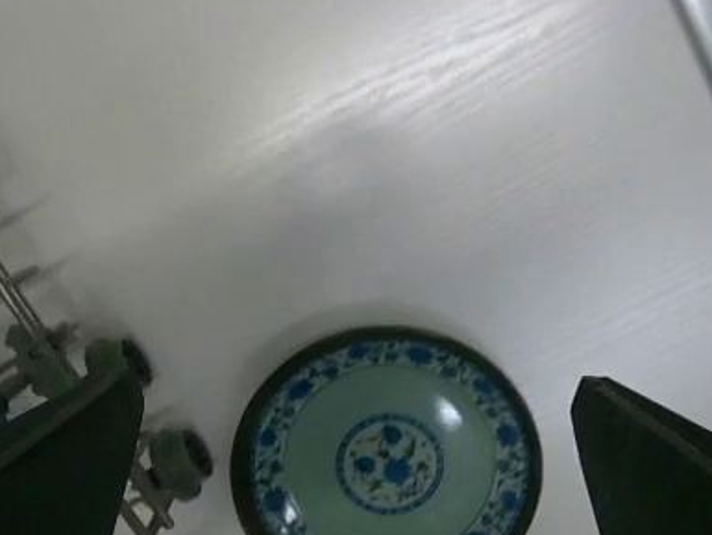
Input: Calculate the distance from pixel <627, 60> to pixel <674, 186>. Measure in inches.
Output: Estimated: 2.4 in.
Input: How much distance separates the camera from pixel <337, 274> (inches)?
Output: 13.6 in from the camera.
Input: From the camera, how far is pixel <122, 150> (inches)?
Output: 13.2 in.
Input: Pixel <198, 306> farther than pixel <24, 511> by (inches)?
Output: It's 9.8 in deeper.
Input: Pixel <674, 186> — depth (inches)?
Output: Approximately 13.3 in.
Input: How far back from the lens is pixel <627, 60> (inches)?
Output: About 12.9 in.
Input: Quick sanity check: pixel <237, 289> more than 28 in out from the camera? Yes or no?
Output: No.
